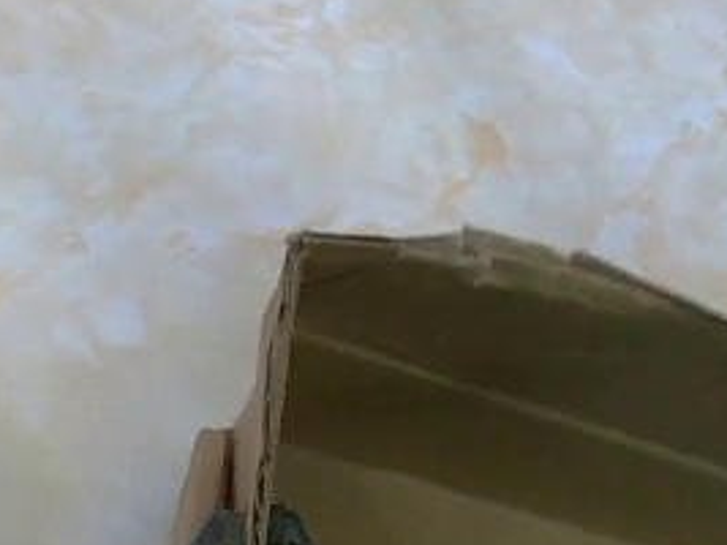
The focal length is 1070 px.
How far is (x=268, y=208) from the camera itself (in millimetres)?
300

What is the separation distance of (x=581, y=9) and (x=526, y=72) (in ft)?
0.145

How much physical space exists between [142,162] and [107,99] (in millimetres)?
24

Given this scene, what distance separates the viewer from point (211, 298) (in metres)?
0.276

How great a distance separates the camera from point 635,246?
33.4 cm

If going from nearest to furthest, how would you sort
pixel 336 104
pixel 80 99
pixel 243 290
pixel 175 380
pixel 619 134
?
pixel 175 380, pixel 243 290, pixel 80 99, pixel 336 104, pixel 619 134

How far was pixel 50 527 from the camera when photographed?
0.227 m

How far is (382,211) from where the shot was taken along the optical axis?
312mm

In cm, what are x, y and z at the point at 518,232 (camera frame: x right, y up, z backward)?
(4.5, 1.1, -32.2)

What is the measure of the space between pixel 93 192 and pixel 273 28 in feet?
0.296

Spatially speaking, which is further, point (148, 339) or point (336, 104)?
point (336, 104)

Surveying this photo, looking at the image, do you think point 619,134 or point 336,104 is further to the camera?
point 619,134

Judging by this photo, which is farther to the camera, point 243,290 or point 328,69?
point 328,69

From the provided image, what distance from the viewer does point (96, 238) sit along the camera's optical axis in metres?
0.276

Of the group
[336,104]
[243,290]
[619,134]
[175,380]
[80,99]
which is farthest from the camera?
[619,134]

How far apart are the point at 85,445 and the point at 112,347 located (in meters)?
0.028

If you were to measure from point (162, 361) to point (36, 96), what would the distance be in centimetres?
9.0

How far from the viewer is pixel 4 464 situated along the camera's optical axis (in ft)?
0.763

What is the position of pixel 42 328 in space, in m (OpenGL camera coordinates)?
(-0.079, -0.014, -0.256)

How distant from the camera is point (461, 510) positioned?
9.16 inches

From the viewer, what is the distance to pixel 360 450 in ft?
0.701

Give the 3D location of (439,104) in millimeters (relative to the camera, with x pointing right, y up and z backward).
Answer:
(23, 51, -345)
